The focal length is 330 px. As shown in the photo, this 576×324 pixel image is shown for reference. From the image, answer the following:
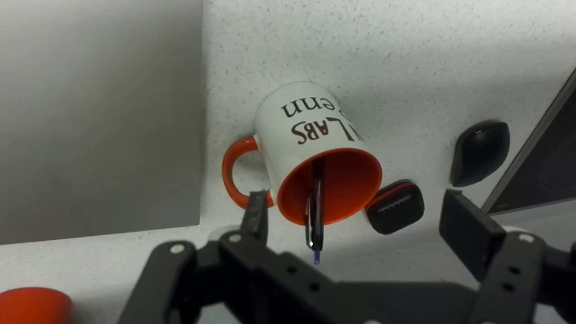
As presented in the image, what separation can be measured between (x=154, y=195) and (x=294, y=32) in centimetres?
19.7

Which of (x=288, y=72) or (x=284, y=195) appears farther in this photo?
(x=288, y=72)

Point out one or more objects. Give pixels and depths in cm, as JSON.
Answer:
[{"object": "mug", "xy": [297, 128], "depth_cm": 25.4}, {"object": "marker", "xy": [317, 216], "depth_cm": 26.7}]

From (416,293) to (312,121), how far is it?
0.584 feet

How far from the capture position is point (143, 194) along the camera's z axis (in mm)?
311

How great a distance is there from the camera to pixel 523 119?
15.68 inches

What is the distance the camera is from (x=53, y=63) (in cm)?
21.9

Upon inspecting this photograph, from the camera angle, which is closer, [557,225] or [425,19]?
[425,19]

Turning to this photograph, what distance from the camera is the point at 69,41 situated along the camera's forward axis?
21.3 centimetres

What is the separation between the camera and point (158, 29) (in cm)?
22.2

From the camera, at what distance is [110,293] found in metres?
0.42

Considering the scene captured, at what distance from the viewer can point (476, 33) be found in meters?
0.30

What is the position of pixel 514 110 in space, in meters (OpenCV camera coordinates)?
(0.260, -0.061, 0.382)

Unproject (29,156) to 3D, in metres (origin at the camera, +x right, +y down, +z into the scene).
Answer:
(-0.202, -0.005, 0.257)

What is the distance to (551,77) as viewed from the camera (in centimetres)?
36.4

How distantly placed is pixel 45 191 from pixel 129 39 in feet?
0.52

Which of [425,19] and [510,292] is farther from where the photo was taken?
[425,19]

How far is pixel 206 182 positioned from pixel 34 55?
6.88 inches
